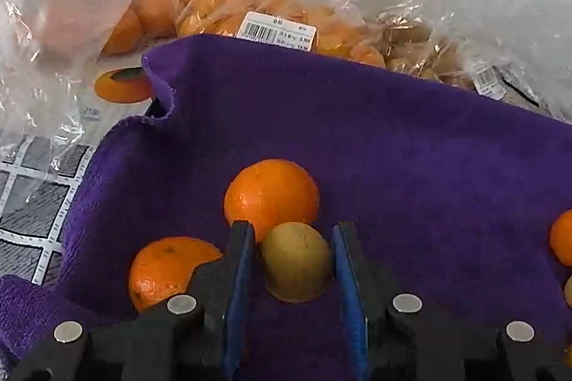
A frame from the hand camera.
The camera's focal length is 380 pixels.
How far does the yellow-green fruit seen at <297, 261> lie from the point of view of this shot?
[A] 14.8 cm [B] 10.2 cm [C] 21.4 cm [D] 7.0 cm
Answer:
B
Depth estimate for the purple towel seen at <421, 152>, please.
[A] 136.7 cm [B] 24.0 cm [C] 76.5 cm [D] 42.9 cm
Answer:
B
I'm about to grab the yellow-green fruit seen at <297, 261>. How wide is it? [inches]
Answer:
0.8 in
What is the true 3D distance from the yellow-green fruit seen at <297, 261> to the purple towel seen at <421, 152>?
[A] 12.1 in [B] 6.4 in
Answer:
B
